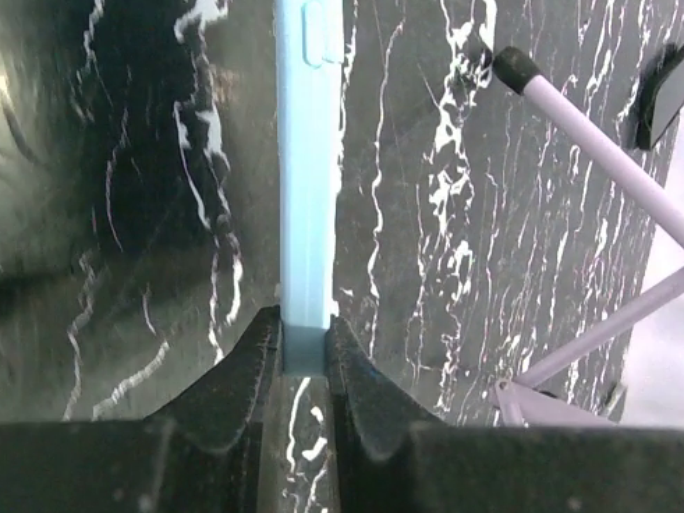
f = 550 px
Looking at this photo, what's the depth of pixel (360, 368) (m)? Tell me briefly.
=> The estimated depth of pixel (360, 368) from the camera is 0.102 metres.
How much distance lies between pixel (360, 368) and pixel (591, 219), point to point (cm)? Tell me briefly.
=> As the crow flies, pixel (360, 368) to pixel (591, 219) is 50.5 centimetres.
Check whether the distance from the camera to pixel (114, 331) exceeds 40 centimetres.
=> No
